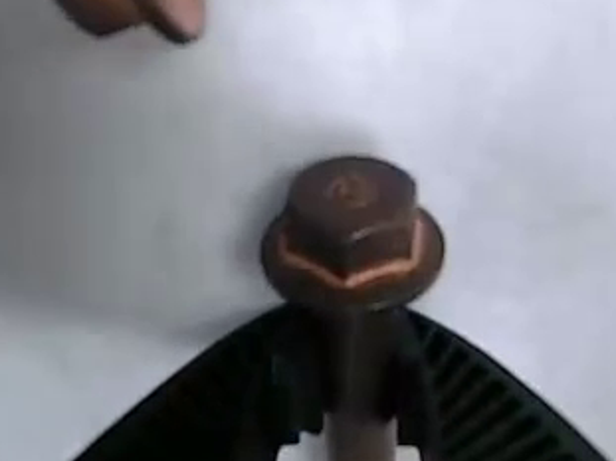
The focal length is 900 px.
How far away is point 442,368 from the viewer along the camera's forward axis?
4.33 inches

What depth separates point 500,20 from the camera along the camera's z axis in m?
0.099

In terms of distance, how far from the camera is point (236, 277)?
0.121 m

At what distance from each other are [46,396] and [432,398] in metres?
0.060

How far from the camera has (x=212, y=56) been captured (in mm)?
102

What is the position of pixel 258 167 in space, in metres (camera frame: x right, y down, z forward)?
(-0.006, -0.008, 0.111)

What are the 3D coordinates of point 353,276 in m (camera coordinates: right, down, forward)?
(0.005, 0.005, 0.104)

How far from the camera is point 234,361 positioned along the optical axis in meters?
0.112

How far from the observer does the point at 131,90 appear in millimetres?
104

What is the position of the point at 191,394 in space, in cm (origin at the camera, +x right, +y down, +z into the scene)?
(-1.4, 1.9, 10.7)

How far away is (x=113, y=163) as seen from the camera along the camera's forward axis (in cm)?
11.0

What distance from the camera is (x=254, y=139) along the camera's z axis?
109mm

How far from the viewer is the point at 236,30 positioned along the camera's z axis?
10.1cm
